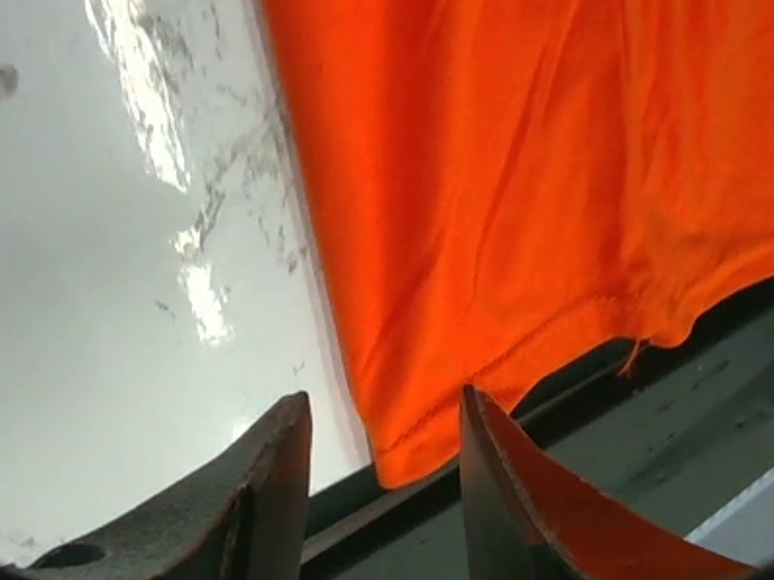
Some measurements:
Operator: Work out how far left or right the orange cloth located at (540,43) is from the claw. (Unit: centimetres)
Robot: 4.5 right
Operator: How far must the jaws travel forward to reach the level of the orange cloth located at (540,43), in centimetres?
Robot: 11.7
